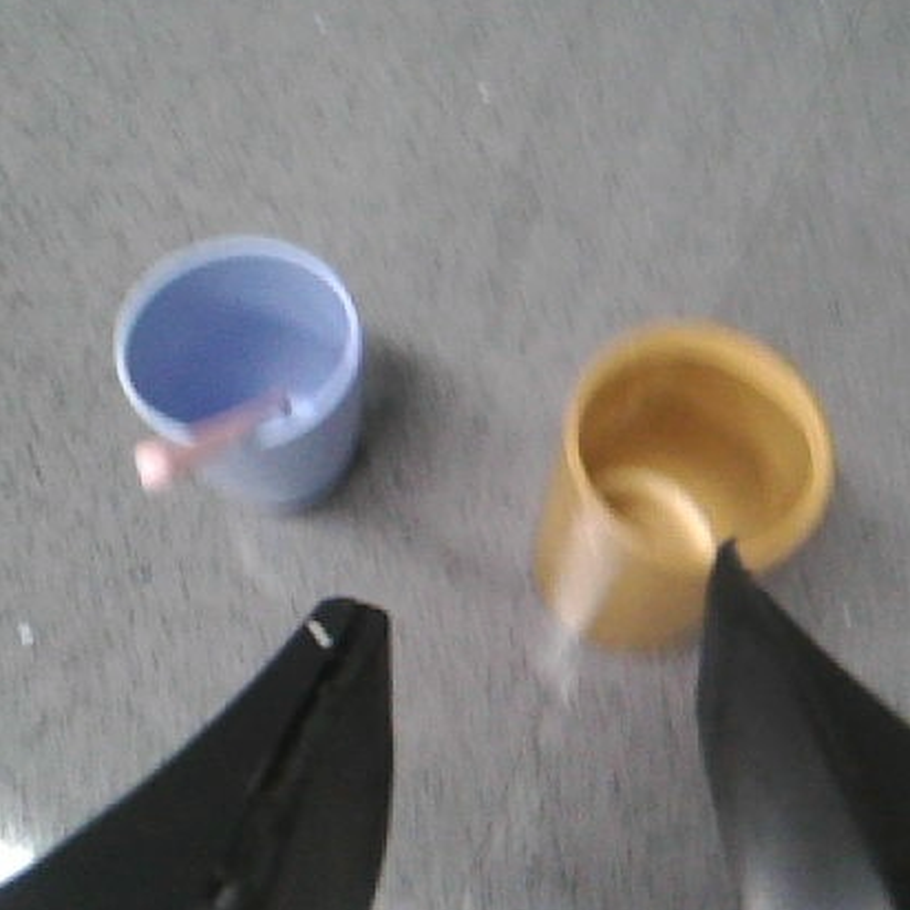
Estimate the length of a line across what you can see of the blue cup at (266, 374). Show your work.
Physical span ≈ 7.7 cm
Opposite edges: (120, 374), (361, 374)
Span in pixels = 361 − 120 = 241 px
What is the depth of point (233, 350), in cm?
41.8
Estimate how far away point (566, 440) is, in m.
0.32
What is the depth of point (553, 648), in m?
0.43
